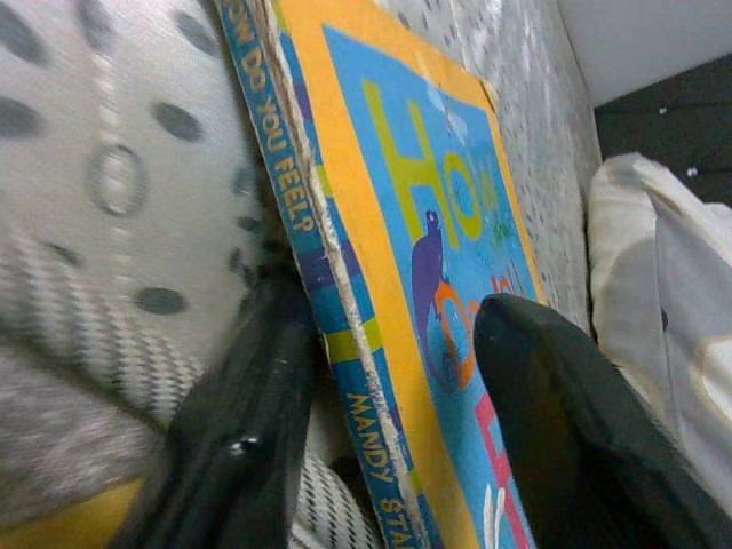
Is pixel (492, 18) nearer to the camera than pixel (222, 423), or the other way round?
pixel (222, 423)
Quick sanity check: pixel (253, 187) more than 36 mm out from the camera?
Yes.
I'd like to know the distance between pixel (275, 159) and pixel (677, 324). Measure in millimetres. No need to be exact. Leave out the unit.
413
